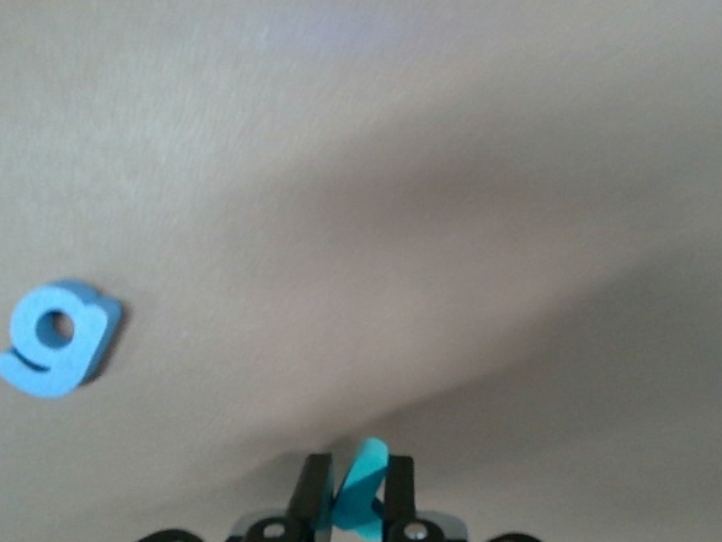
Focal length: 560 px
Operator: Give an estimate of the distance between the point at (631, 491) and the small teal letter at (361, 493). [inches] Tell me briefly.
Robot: roughly 3.5 in
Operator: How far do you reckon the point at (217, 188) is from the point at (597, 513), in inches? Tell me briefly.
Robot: 6.0 in
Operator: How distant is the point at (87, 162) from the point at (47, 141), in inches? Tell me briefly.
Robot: Around 0.4 in, point to point.
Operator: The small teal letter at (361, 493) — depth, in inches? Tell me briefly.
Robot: Roughly 5.9 in.
